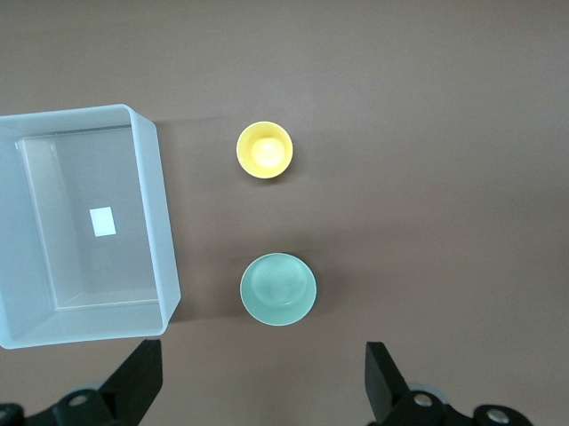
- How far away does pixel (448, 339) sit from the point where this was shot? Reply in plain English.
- From where the picture was taken, pixel (448, 339) is about 23.4 inches away.
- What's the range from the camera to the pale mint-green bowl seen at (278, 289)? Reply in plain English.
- The pale mint-green bowl seen at (278, 289) has a depth from the camera of 23.0 inches.
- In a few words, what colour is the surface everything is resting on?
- Greyish brown
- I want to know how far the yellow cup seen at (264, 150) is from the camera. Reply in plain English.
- The yellow cup seen at (264, 150) appears at a camera distance of 21.5 inches.
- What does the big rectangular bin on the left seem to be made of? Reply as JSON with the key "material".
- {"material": "plastic"}
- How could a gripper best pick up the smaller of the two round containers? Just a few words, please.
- Pinch its rim gently
